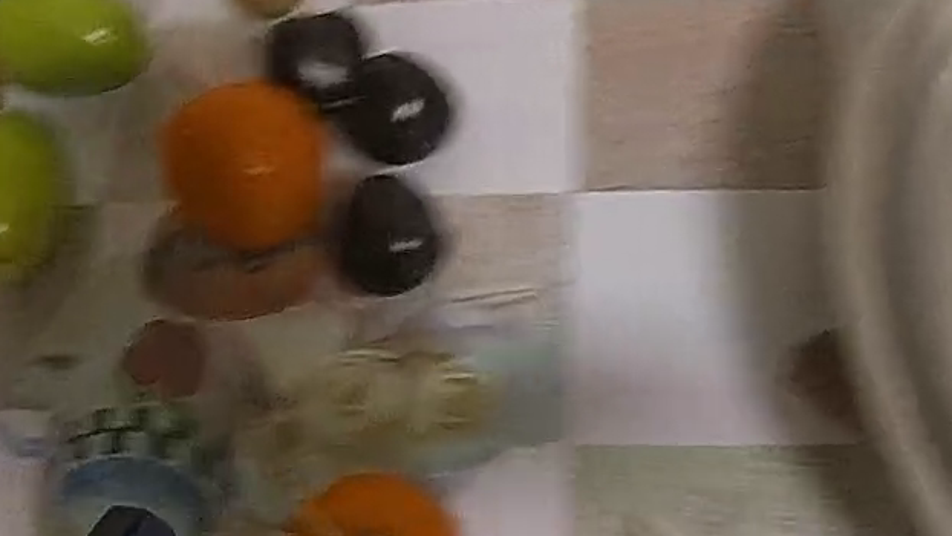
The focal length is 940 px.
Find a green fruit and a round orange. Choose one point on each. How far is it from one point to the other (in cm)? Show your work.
Green fruit: pixel (60, 34), depth ≈ 23.4 cm
Round orange: pixel (239, 152), depth ≈ 20.5 cm
Offset across the image ≈ 7.9 cm
Depth offset = 23.4 − 20.5 = 2.9 cm
Straight-line distance = √(offset across the image² + depth offset²) = √(7.9² + 2.9²) = 8.4 cm
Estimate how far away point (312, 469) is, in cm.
20.5
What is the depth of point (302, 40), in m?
0.228
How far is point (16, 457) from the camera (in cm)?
21.0
